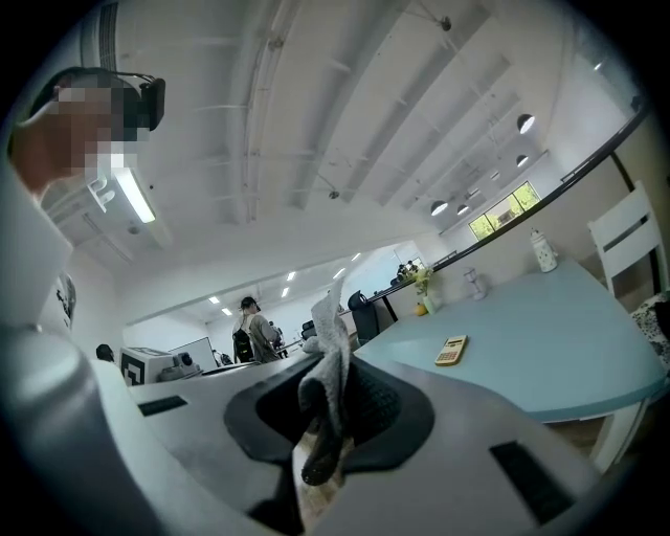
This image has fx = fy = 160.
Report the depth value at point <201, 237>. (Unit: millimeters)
about 2326 mm

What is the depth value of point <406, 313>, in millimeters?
about 1215 mm

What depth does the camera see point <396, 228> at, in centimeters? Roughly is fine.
about 455 cm

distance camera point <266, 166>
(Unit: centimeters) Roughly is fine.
about 218 cm

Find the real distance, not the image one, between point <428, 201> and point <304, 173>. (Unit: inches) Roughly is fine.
about 190 in

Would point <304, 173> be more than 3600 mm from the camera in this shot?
no

